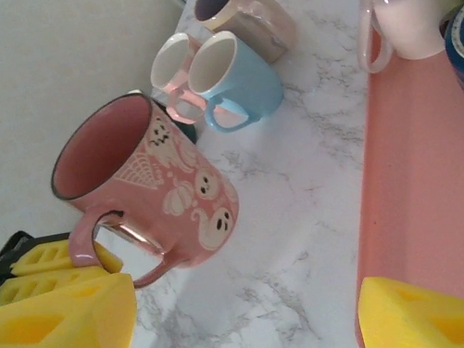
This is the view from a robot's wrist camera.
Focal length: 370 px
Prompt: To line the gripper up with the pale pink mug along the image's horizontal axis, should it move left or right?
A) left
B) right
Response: B

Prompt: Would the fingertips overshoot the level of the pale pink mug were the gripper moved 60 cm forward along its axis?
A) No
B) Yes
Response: B

